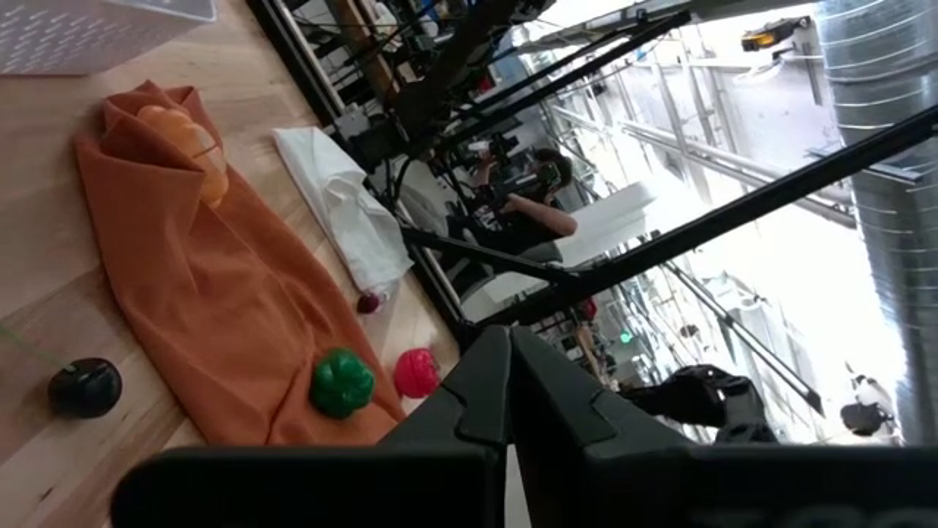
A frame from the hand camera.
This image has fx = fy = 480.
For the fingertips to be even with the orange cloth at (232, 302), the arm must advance 7.6 in.
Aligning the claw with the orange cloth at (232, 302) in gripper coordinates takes 6.8 in to the left and 2.9 in down.
